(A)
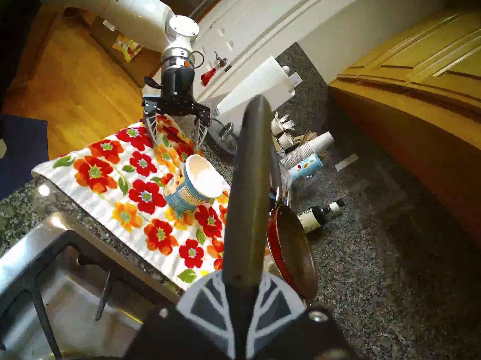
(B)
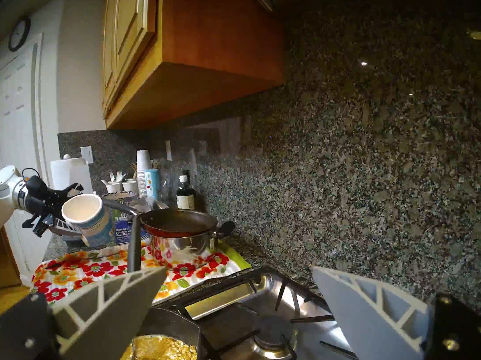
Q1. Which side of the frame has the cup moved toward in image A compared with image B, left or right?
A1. Right

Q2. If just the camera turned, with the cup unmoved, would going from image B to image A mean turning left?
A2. Yes

